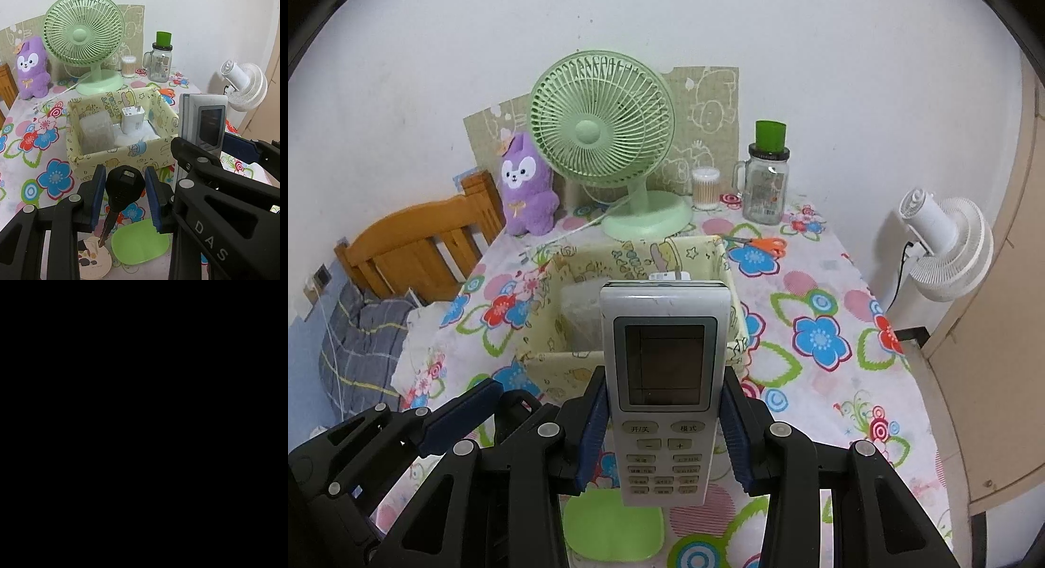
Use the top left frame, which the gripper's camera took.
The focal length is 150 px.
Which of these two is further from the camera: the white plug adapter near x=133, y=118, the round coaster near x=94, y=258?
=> The more distant is the white plug adapter.
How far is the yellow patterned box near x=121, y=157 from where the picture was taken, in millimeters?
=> Approximately 221 mm.
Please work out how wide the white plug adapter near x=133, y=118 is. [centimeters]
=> 5.0 cm or so.
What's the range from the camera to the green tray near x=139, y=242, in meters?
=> Somewhere near 0.198 m.
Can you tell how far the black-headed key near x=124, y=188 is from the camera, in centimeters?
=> 11.0 cm, roughly.
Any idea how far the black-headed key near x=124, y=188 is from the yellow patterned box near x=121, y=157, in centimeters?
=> Estimated: 11.1 cm.
